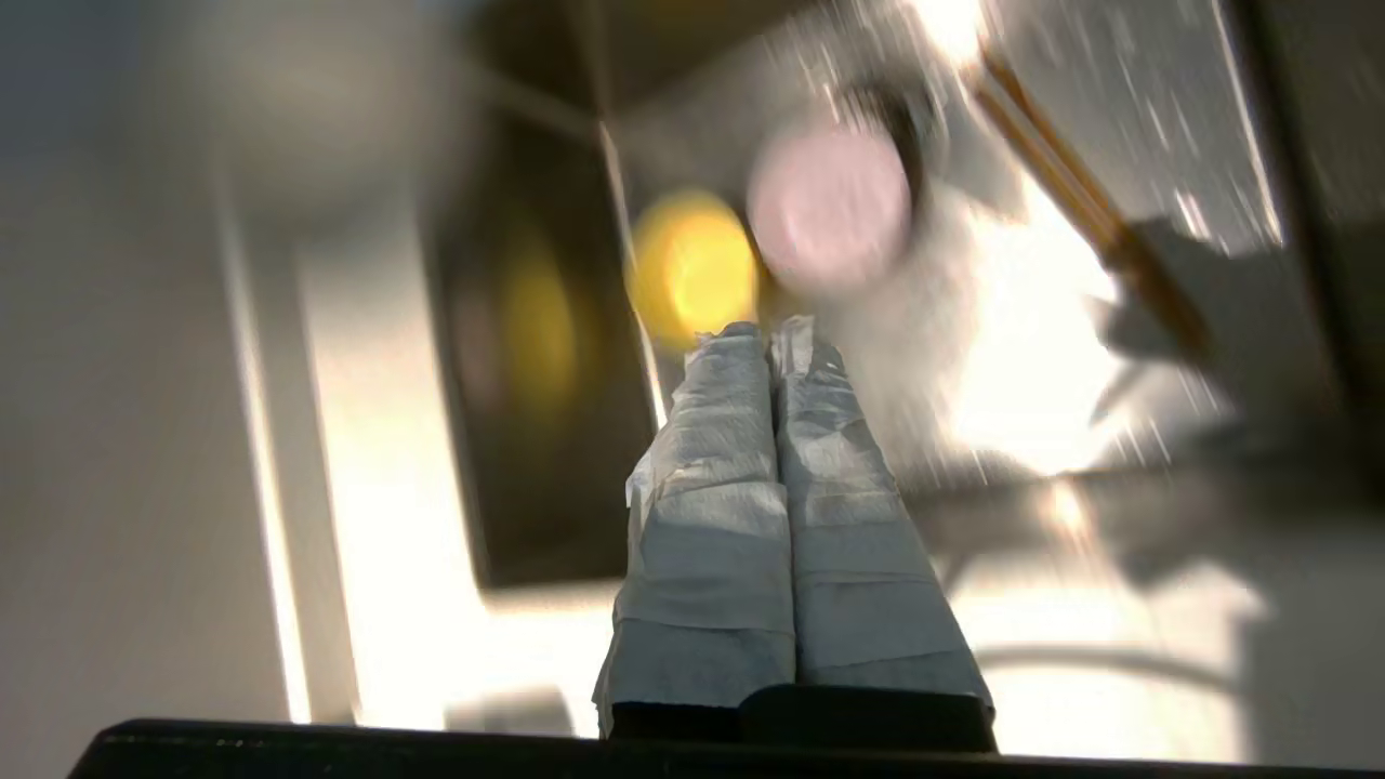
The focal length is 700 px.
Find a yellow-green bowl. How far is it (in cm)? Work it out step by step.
Pixel: (693, 268)
Opposite edges: (629, 296), (748, 240)
Apparent span = √((748 − 629)² + (296 − 240)²) = 132 px
True span ≈ 11.5 cm
Depth = focal length × true span / apparent span = 700 × 11.5 / 132 = 61.0 cm
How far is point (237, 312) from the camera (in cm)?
56.6
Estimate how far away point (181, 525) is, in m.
0.508
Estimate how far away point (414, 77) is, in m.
0.508
